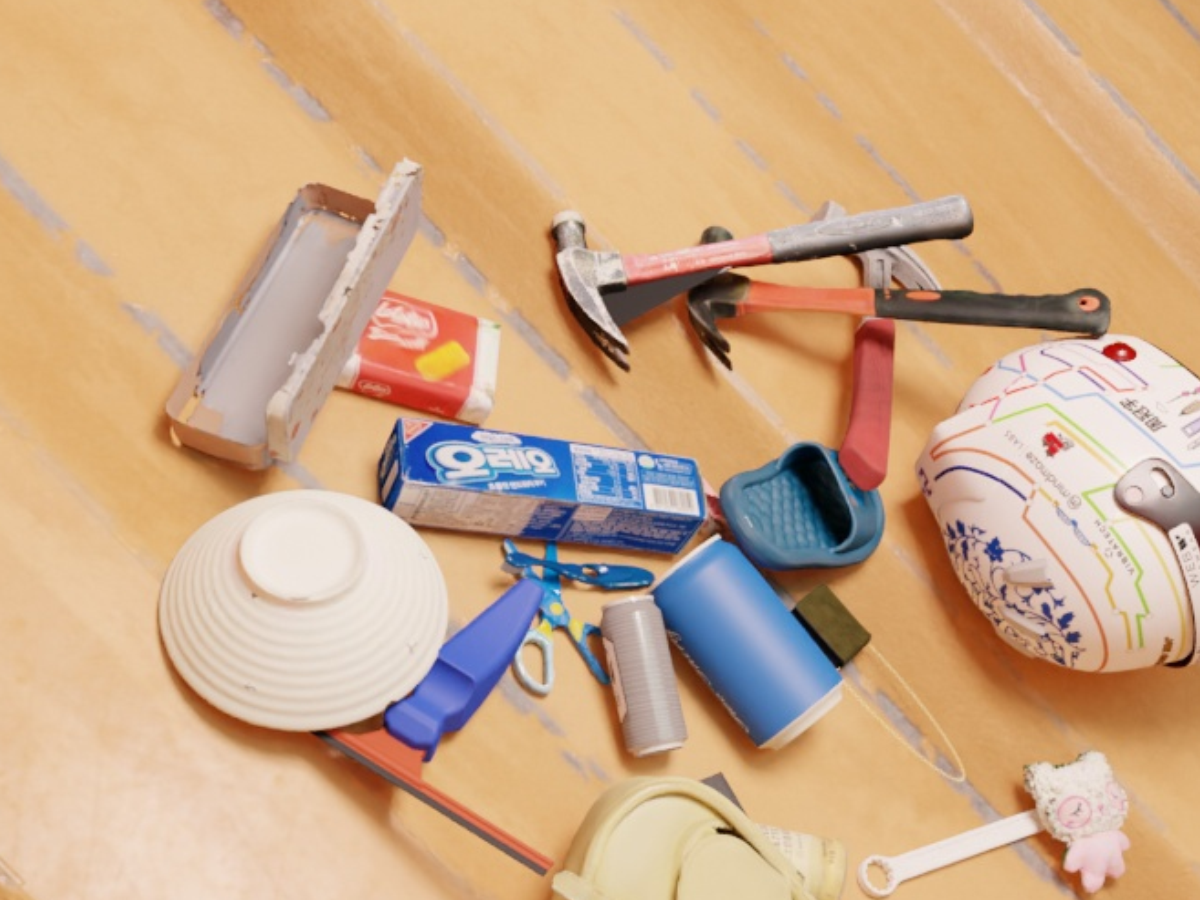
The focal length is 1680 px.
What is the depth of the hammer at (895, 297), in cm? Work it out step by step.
Opposite edges: (700, 238), (1109, 305)
Physical size parallel to the image plane ≈ 32.5 cm
Size in pixels = √((1109 - 700)² + (305 - 238)²) = 414 px
Distance from the camera = focal length × physical size / size in pixels = 1680 × 32.5 / 414 = 131.9 cm
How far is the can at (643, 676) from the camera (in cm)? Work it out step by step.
Opposite edges: (624, 598), (659, 755)
Physical size parallel to the image plane ≈ 11.1 cm
Size in pixels = √((659 - 624)² + (755 - 598)²) = 161 px
Distance from the camera = focal length × physical size / size in pixels = 1680 × 11.1 / 161 = 115.8 cm
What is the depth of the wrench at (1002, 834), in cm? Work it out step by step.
Opposite edges: (859, 863), (1124, 854)
Physical size parallel to the image plane ≈ 20.3 cm
Size in pixels = √((1124 - 859)² + (863 - 854)²) = 265 px
Distance from the camera = focal length × physical size / size in pixels = 1680 × 20.3 / 265 = 128.7 cm
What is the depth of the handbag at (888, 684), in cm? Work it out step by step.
Opposite edges: (807, 592), (959, 784)
Physical size parallel to the image plane ≈ 18.3 cm
Size in pixels = √((959 - 807)² + (784 - 592)²) = 245 px
Distance from the camera = focal length × physical size / size in pixels = 1680 × 18.3 / 245 = 125.5 cm
